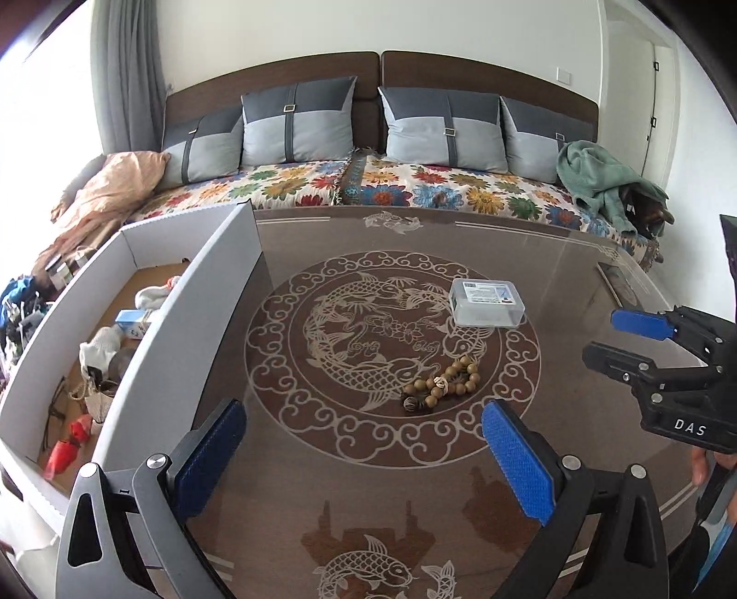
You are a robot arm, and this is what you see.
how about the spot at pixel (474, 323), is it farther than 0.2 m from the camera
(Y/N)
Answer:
Y
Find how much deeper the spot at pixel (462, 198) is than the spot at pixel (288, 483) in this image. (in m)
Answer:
My estimate is 0.605 m.
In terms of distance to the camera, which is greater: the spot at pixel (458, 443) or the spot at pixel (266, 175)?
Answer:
That's the spot at pixel (266, 175).
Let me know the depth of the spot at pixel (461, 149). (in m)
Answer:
1.016 m from the camera.
